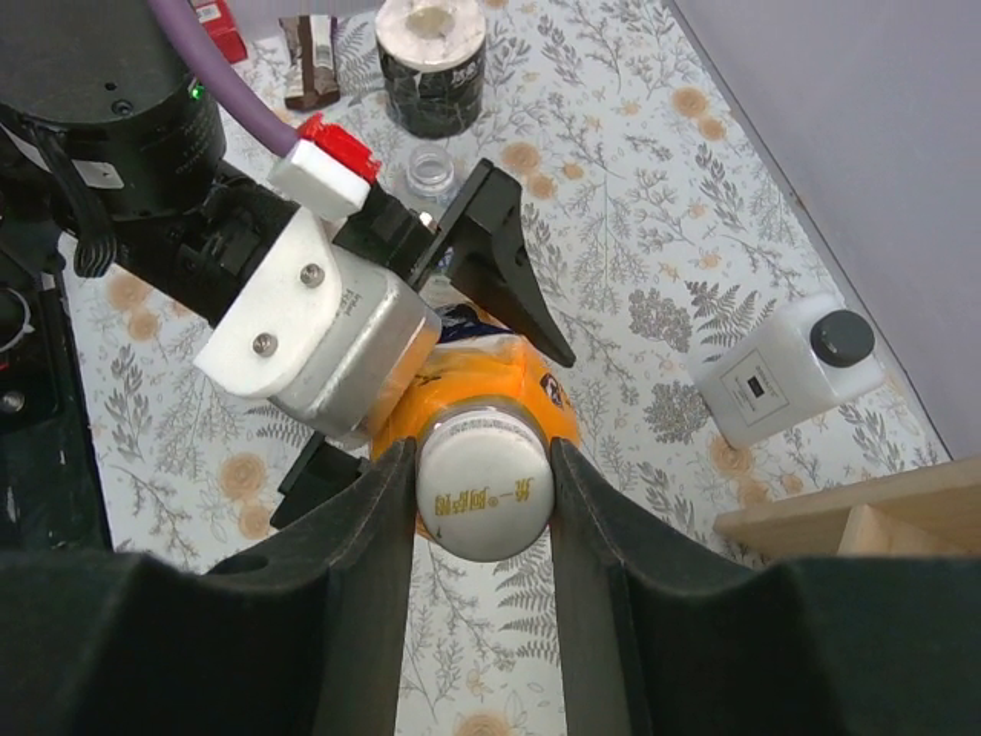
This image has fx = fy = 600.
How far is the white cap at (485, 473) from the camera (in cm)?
13.0
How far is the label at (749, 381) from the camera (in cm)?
45.5
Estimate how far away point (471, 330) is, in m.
0.185
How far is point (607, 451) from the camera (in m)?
0.531
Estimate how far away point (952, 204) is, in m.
0.487
